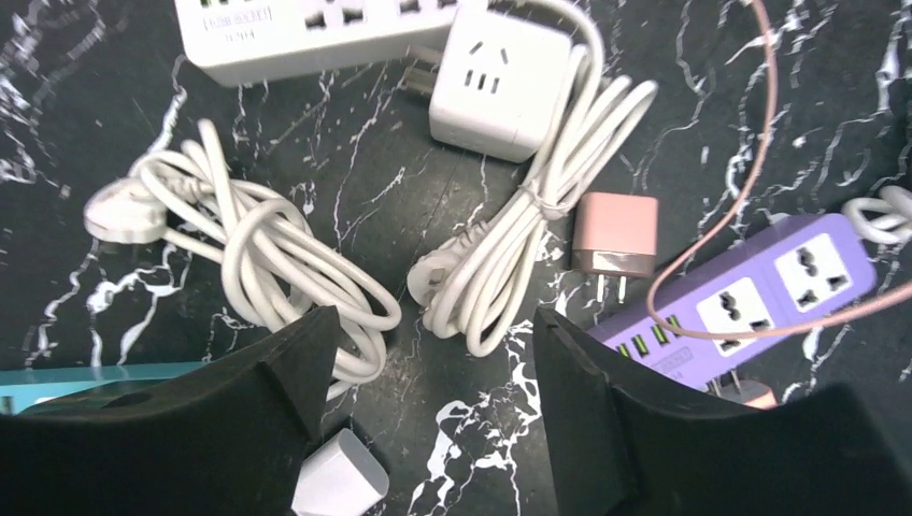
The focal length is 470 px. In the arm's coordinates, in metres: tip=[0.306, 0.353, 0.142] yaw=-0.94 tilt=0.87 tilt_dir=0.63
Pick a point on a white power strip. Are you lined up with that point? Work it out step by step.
White power strip: pixel (312, 27)
Going straight down, the gripper lands at: (439, 296)
Error right in the picture ~ -0.065 m
Error up in the picture ~ 0.139 m
Picture right, in the arm's axes = (cos(yaw), sin(yaw)) = (cos(-0.94), sin(-0.94)) = (0.590, -0.808)
Picture up, in the arm's axes = (-sin(yaw), cos(yaw)) = (0.808, 0.590)
Move = error right * picture right + error up * picture up = -0.065 * (0.590, -0.808) + 0.139 * (0.808, 0.590) = (0.074, 0.135) m
Goal = tip + move = (0.306, 0.353) + (0.074, 0.135) = (0.380, 0.488) m
Distance to move = sqrt(0.074**2 + 0.135**2) = 0.154 m
Lined up (within 0.02 m)? 0.154 >= 0.02, so no
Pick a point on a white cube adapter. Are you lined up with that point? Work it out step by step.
White cube adapter: pixel (500, 81)
Going straight down, the gripper lands at: (439, 296)
Error right in the picture ~ 0.030 m
Error up in the picture ~ 0.102 m
Picture right, in the arm's axes = (cos(yaw), sin(yaw)) = (cos(-0.94), sin(-0.94)) = (0.590, -0.808)
Picture up, in the arm's axes = (-sin(yaw), cos(yaw)) = (0.808, 0.590)
Move = error right * picture right + error up * picture up = 0.030 * (0.590, -0.808) + 0.102 * (0.808, 0.590) = (0.100, 0.036) m
Goal = tip + move = (0.306, 0.353) + (0.100, 0.036) = (0.406, 0.389) m
Distance to move = sqrt(0.100**2 + 0.036**2) = 0.106 m
Lined up (within 0.02 m)? 0.106 >= 0.02, so no
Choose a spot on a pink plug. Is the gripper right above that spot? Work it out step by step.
Pink plug: pixel (613, 237)
Going straight down, the gripper lands at: (439, 296)
Error right in the picture ~ 0.093 m
Error up in the picture ~ 0.031 m
Picture right, in the arm's axes = (cos(yaw), sin(yaw)) = (cos(-0.94), sin(-0.94)) = (0.590, -0.808)
Picture up, in the arm's axes = (-sin(yaw), cos(yaw)) = (0.808, 0.590)
Move = error right * picture right + error up * picture up = 0.093 * (0.590, -0.808) + 0.031 * (0.808, 0.590) = (0.080, -0.057) m
Goal = tip + move = (0.306, 0.353) + (0.080, -0.057) = (0.386, 0.296) m
Distance to move = sqrt(0.080**2 + (-0.057)**2) = 0.098 m
Lined up (within 0.02 m)? 0.098 >= 0.02, so no
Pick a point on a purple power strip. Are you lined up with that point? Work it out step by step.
Purple power strip: pixel (753, 290)
Going straight down, the gripper lands at: (439, 296)
Error right in the picture ~ 0.170 m
Error up in the picture ~ 0.001 m
Picture right, in the arm's axes = (cos(yaw), sin(yaw)) = (cos(-0.94), sin(-0.94)) = (0.590, -0.808)
Picture up, in the arm's axes = (-sin(yaw), cos(yaw)) = (0.808, 0.590)
Move = error right * picture right + error up * picture up = 0.170 * (0.590, -0.808) + 0.001 * (0.808, 0.590) = (0.101, -0.137) m
Goal = tip + move = (0.306, 0.353) + (0.101, -0.137) = (0.407, 0.216) m
Distance to move = sqrt(0.101**2 + (-0.137)**2) = 0.170 m
Lined up (within 0.02 m)? 0.170 >= 0.02, so no
